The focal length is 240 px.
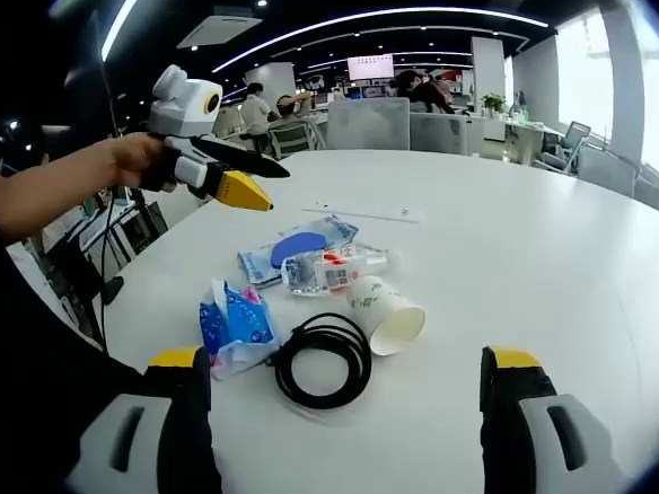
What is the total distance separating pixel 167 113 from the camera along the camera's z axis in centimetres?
17.0

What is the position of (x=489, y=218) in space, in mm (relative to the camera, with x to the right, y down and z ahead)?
(367, -66, 461)

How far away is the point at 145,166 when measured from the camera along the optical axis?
0.189m

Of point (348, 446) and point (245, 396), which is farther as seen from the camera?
point (245, 396)

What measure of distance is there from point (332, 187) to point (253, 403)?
2.040 ft

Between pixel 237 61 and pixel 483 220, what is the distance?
6.313m

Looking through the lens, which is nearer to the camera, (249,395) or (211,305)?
(249,395)

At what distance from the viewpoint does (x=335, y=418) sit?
20.7 centimetres

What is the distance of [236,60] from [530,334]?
21.004ft

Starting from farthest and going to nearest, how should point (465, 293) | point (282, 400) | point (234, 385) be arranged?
1. point (465, 293)
2. point (234, 385)
3. point (282, 400)

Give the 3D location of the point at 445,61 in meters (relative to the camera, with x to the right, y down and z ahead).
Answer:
(2.852, -4.693, 4.129)

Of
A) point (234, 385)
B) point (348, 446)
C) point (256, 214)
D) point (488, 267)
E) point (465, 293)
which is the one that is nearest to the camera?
point (348, 446)

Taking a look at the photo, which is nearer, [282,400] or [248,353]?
[282,400]

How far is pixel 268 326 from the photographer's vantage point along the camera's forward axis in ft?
1.002

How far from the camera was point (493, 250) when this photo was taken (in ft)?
1.221

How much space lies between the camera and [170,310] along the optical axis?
0.379m

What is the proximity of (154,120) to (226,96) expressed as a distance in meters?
6.358

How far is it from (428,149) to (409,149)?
35.6 cm

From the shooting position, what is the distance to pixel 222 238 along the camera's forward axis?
0.574m

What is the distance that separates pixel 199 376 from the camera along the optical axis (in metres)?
0.076

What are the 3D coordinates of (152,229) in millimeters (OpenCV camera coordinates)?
(-793, -76, 856)

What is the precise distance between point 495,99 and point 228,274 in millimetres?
3607

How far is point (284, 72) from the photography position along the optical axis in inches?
172.64
